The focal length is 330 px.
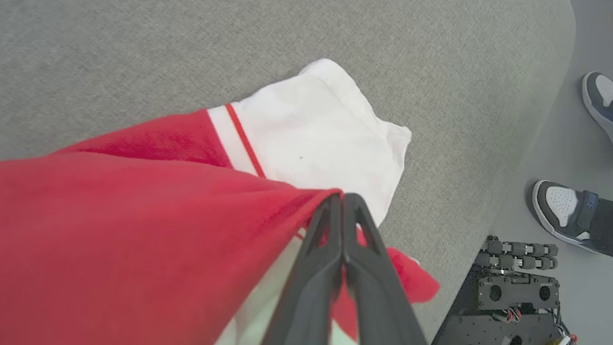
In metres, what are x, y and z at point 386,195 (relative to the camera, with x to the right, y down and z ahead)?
(0.056, 0.016, 0.231)

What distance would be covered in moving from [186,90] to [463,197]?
23.7cm

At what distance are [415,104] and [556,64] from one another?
0.209 metres

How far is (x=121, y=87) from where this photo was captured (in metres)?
0.216

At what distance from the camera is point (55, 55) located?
21.1 cm

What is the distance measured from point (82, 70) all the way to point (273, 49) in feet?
0.390

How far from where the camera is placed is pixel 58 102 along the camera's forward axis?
208 millimetres

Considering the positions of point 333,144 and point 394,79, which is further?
point 394,79

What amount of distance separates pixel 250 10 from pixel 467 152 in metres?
0.216

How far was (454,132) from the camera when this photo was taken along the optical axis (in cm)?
28.3

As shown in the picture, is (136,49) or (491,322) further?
(491,322)

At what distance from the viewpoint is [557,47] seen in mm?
336

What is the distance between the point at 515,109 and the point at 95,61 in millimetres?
353

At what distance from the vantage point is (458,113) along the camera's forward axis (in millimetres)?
285

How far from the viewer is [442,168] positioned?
276mm

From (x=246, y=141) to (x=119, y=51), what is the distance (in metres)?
0.102

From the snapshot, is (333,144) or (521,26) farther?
(521,26)

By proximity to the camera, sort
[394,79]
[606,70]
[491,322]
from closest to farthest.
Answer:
1. [394,79]
2. [491,322]
3. [606,70]

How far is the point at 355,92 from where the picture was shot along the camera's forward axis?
0.231 metres

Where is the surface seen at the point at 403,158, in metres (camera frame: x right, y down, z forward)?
(0.071, -0.010, 0.241)

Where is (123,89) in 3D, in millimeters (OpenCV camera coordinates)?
(-112, -52, 216)

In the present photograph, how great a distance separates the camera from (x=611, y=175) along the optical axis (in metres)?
0.867

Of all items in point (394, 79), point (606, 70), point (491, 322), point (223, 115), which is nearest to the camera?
point (223, 115)
